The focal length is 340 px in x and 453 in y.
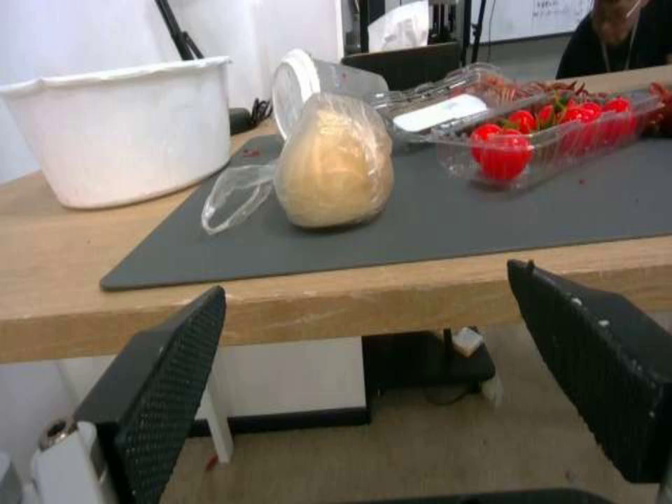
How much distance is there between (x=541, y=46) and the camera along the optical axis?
2.42 meters

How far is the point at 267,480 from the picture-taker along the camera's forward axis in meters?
0.99

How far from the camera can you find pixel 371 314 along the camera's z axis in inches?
7.01

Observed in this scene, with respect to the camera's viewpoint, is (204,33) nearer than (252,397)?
Yes

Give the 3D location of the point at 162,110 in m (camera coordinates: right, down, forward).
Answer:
(-0.162, -0.104, 0.317)

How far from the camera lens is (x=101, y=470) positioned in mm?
62

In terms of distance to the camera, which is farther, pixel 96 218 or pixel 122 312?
pixel 96 218

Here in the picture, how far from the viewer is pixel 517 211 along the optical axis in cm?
22.6

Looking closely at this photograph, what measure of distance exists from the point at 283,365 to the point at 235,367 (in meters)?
0.15

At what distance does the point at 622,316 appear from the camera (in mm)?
80

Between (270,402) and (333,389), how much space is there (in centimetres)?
20.7

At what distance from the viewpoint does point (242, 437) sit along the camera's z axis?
43.43 inches

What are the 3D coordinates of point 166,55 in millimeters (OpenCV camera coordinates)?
(-372, -335, 742)

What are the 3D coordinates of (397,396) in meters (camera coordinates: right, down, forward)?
(0.214, 0.358, 1.171)

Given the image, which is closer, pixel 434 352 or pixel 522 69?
pixel 434 352

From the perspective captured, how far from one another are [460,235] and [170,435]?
176mm

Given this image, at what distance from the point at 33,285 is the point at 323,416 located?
3.133ft

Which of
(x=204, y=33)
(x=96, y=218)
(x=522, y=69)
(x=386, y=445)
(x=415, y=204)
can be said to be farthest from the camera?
(x=522, y=69)

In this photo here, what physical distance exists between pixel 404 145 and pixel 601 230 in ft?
0.73

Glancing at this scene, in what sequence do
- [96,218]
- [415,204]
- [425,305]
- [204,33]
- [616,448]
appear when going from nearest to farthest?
[616,448]
[425,305]
[415,204]
[96,218]
[204,33]

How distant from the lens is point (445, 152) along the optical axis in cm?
28.4

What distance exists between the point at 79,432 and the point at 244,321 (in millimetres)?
123

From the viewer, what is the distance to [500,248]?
0.19 m
